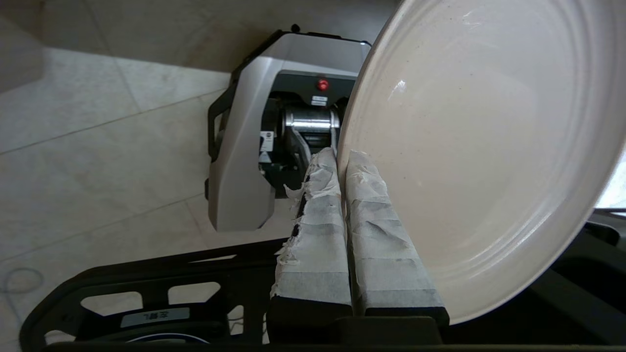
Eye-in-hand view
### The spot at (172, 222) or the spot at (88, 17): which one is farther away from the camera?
The spot at (172, 222).

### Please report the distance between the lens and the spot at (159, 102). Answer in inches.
38.7 inches.

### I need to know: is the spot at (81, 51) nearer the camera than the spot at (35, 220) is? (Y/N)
Y.

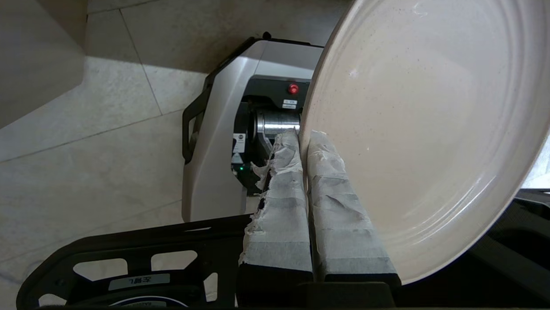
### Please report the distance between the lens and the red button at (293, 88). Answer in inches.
32.1 inches.

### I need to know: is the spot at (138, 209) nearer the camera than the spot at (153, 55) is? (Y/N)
N.

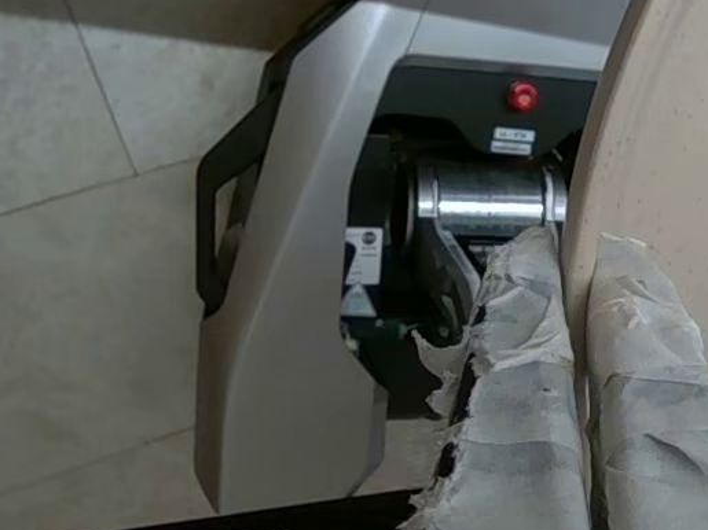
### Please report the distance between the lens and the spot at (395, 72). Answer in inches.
32.6 inches.

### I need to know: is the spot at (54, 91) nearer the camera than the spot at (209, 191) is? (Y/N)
N.

